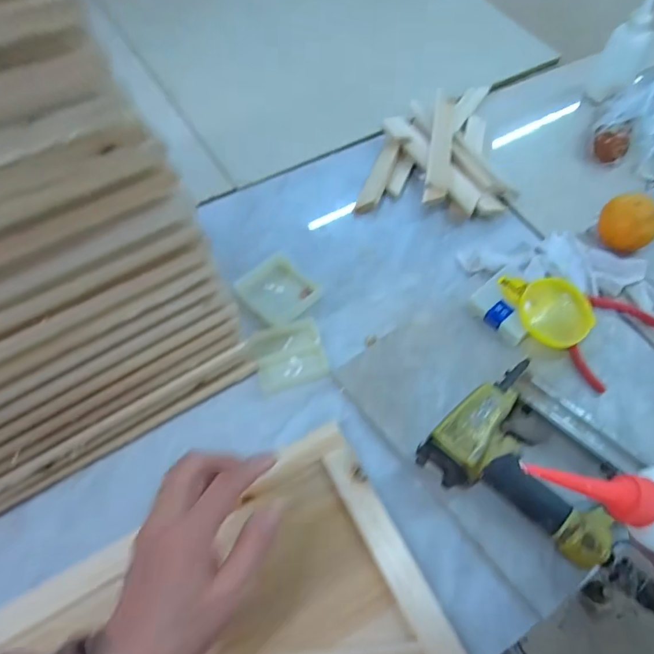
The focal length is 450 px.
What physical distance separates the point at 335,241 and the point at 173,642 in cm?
44.9

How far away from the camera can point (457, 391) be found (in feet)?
1.447

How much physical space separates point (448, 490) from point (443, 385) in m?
0.110

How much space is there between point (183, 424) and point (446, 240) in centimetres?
37.4

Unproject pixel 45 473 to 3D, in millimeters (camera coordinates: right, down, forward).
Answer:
(-237, 130, 408)

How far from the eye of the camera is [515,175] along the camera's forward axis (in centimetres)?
64.5

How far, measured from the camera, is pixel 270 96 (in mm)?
878

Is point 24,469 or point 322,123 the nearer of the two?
point 24,469

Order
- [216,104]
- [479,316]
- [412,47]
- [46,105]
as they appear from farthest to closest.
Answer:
1. [412,47]
2. [216,104]
3. [479,316]
4. [46,105]

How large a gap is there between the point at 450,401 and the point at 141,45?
77.0 centimetres

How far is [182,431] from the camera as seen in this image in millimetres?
449

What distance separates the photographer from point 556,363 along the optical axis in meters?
0.444

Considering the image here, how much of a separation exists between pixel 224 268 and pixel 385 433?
265mm

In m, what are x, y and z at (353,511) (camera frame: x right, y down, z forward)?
(0.025, 0.164, 0.376)

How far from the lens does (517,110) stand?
2.245 ft

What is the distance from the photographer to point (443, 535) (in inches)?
14.56

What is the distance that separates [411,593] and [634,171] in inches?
24.84

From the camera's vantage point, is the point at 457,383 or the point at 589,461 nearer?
the point at 589,461

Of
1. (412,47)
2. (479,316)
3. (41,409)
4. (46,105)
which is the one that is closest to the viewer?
(46,105)

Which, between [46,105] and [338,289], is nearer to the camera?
[46,105]

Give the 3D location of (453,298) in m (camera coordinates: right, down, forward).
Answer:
(0.150, -0.031, 0.510)

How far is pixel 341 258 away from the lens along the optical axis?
0.559 metres

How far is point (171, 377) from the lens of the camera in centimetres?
41.6
